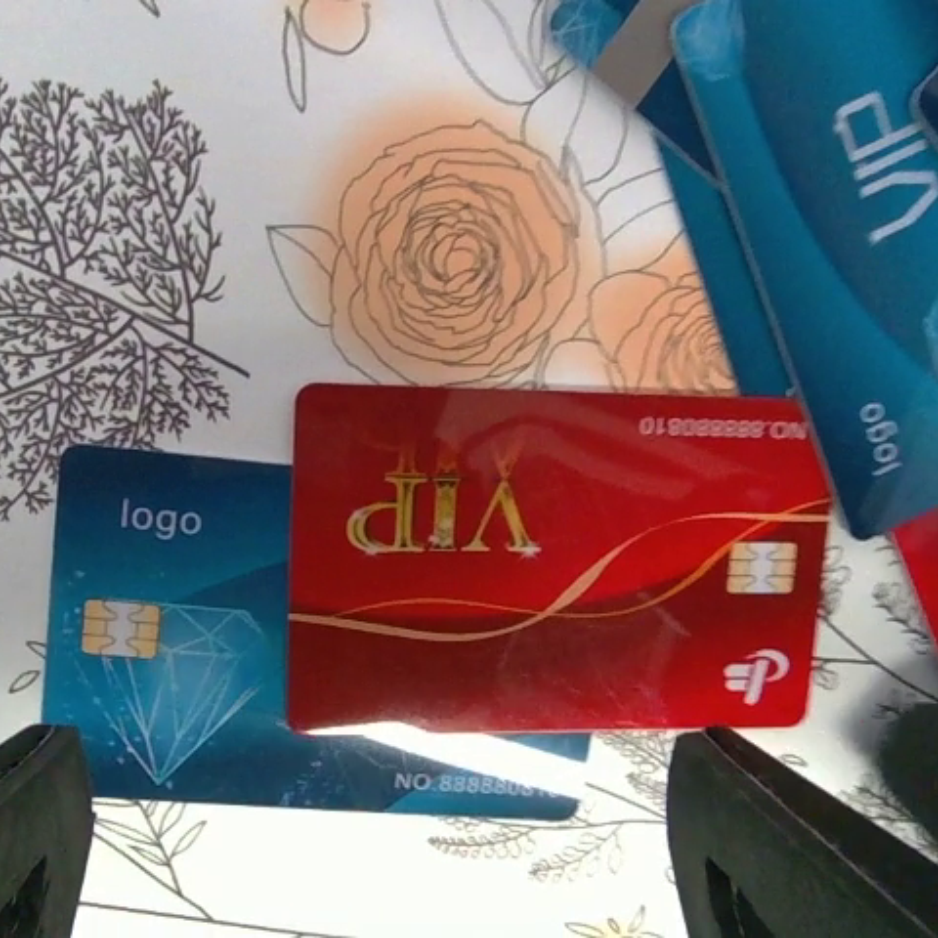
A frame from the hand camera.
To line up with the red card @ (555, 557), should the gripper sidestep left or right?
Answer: Right.
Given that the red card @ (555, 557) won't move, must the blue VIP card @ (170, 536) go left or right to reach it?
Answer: Right.
